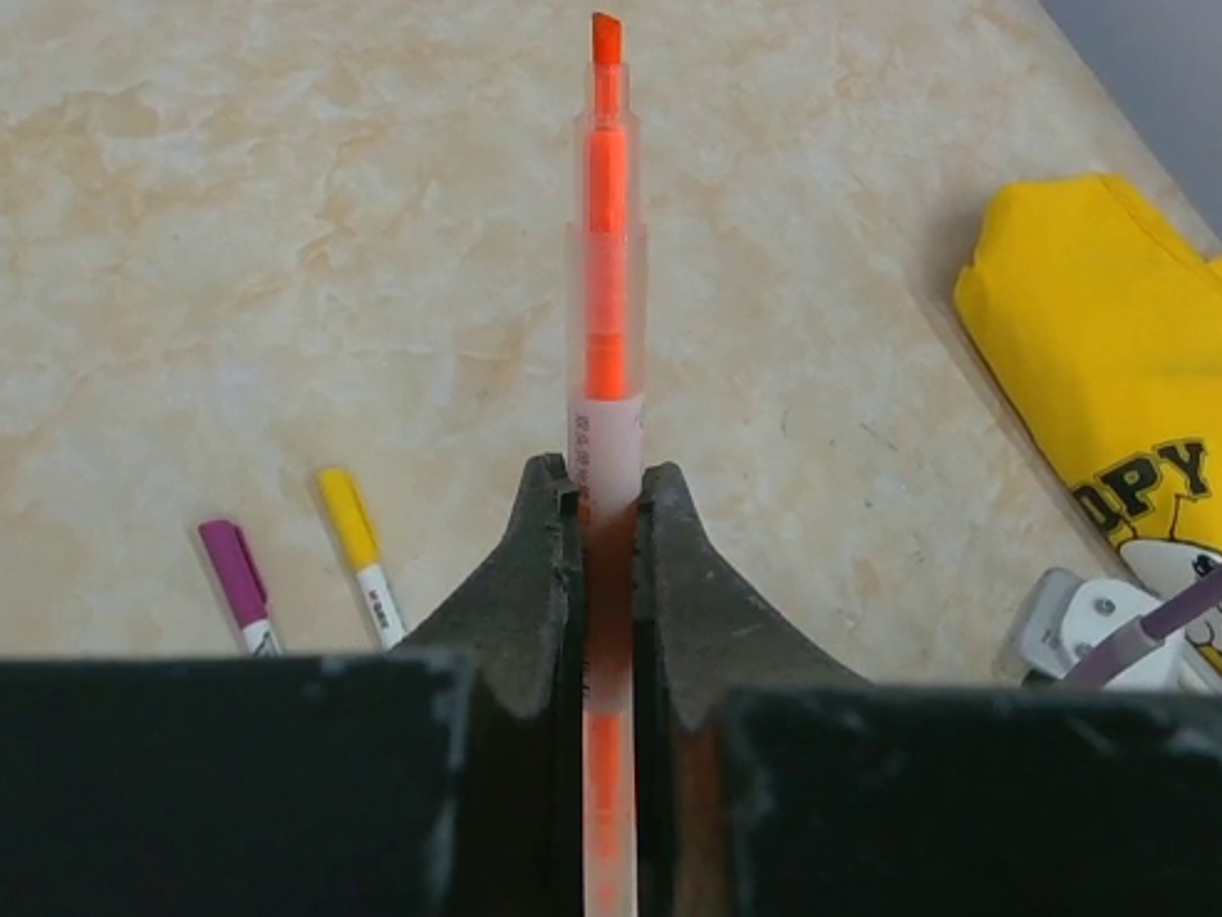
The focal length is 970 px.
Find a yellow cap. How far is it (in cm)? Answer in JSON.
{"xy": [343, 504], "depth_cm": 38.2}
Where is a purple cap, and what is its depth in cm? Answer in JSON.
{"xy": [221, 536], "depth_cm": 36.1}
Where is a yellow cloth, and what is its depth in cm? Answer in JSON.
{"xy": [1191, 412], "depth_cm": 51.7}
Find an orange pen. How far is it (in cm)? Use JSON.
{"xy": [608, 231], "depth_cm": 11.4}
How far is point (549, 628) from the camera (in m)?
0.085
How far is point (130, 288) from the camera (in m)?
0.395
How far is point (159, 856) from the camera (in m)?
0.031
